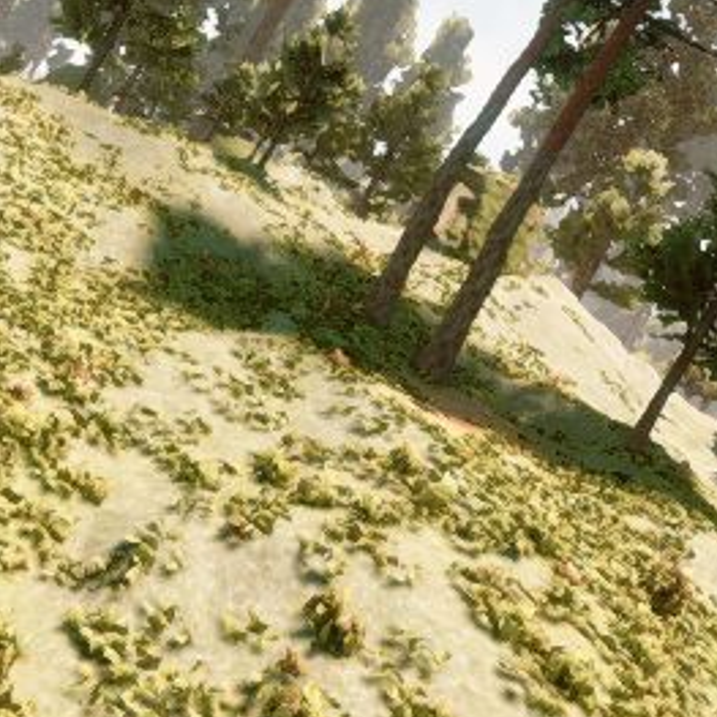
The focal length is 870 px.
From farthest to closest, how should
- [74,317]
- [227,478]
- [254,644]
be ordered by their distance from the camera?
[74,317]
[227,478]
[254,644]

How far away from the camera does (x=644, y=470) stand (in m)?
20.0

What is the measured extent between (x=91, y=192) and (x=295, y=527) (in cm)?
1245

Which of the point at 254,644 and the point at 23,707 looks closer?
the point at 23,707

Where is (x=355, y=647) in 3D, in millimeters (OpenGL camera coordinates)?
(-141, -3179, -10536)

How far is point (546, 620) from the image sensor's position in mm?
12194

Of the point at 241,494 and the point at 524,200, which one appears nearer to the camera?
the point at 241,494

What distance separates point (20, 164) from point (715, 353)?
1700 centimetres

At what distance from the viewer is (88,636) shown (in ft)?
31.3

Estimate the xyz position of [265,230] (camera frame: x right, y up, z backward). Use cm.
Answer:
(-273, 371, -2444)

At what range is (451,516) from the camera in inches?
520

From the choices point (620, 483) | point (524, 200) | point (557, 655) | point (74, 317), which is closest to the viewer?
point (557, 655)

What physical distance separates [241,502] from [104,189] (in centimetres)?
1205

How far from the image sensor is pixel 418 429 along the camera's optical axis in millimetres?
15288

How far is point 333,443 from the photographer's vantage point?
14.4 metres

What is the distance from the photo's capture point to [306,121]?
1148 inches

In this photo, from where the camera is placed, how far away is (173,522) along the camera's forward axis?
11.4 metres

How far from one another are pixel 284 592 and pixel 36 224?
1038 centimetres

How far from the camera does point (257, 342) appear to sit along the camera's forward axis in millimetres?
17064

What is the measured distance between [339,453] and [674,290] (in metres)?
9.82

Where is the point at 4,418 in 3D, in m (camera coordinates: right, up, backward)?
(-5.08, -0.84, -11.99)

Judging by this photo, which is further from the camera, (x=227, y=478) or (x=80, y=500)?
(x=227, y=478)

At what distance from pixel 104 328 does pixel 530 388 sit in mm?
12659
